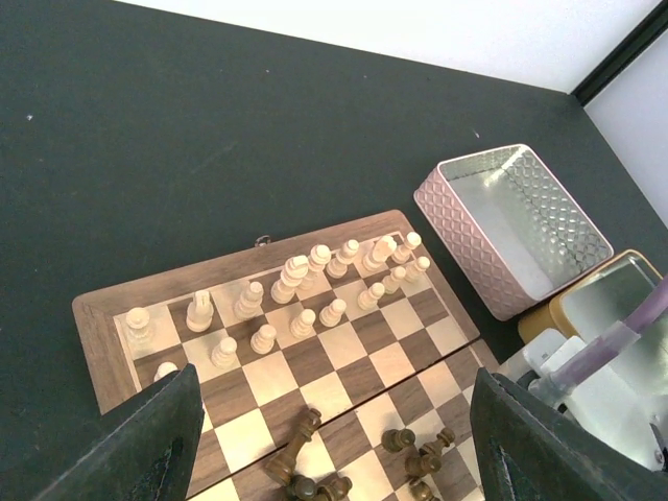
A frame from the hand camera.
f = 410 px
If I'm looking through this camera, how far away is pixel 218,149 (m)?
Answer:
Pixel 218,149 sits about 0.399 metres away.
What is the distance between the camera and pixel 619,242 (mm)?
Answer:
I'd estimate 566 millimetres.
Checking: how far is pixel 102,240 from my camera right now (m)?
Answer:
It's roughly 0.313 metres from the lens.
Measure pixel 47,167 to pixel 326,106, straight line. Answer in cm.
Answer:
My estimate is 29.6 centimetres.
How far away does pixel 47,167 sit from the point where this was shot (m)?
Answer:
I'd estimate 0.328 metres.
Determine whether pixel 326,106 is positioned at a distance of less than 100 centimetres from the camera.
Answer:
yes
